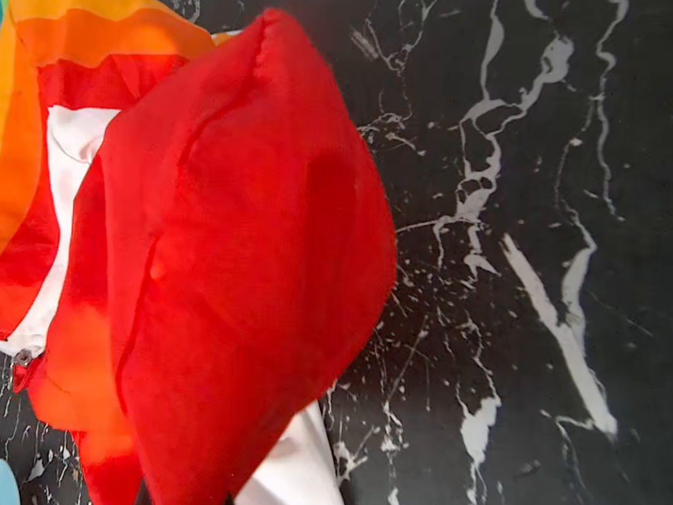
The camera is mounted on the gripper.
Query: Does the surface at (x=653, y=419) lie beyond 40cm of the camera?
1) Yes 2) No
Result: 2
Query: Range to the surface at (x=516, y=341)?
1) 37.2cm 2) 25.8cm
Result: 2
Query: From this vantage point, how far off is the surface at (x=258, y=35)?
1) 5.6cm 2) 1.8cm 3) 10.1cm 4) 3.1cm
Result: 3
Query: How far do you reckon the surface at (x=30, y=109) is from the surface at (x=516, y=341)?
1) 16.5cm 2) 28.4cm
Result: 2
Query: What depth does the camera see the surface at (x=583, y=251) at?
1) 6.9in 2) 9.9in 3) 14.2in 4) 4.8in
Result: 2
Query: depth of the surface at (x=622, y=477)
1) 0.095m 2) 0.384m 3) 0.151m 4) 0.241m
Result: 4
